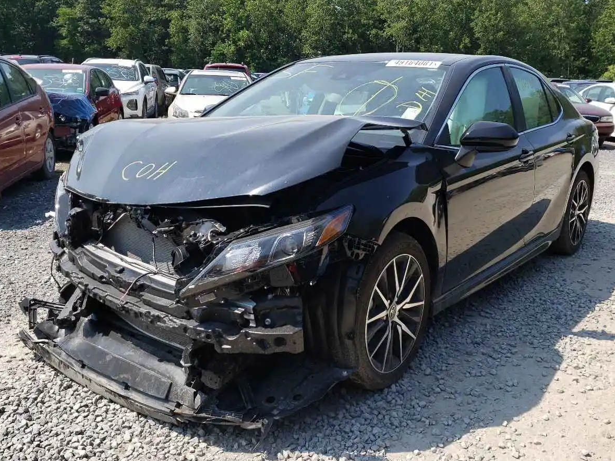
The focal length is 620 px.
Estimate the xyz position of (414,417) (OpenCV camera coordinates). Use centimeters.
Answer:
(53, 93, 307)

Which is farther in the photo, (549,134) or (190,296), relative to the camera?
(549,134)

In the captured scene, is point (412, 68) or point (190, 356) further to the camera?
point (412, 68)

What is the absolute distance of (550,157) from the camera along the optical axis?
16.0 feet

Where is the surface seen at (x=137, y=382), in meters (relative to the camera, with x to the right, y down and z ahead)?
(-0.79, 0.70, 2.88)

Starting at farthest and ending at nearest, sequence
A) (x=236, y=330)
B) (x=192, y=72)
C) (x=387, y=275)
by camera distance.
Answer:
(x=192, y=72)
(x=387, y=275)
(x=236, y=330)

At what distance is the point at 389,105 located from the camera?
12.5 ft

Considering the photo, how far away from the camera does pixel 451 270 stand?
12.1 ft

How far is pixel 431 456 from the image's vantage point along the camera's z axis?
2.78 meters

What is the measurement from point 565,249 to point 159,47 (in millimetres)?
61386

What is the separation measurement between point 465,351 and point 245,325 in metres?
1.73

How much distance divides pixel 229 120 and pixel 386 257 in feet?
3.95

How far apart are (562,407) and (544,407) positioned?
90 millimetres

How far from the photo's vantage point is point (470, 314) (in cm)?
438

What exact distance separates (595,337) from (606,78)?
49.8 m

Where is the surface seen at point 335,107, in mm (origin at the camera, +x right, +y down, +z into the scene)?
(183, -801, 3982)

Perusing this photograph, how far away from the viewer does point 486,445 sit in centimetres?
287

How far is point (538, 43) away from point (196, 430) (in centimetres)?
6125

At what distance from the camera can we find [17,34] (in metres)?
58.9

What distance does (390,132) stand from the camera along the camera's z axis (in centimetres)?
352

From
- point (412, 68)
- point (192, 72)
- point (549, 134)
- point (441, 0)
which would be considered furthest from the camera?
point (441, 0)

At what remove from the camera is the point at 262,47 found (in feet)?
190

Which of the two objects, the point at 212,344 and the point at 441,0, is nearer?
the point at 212,344
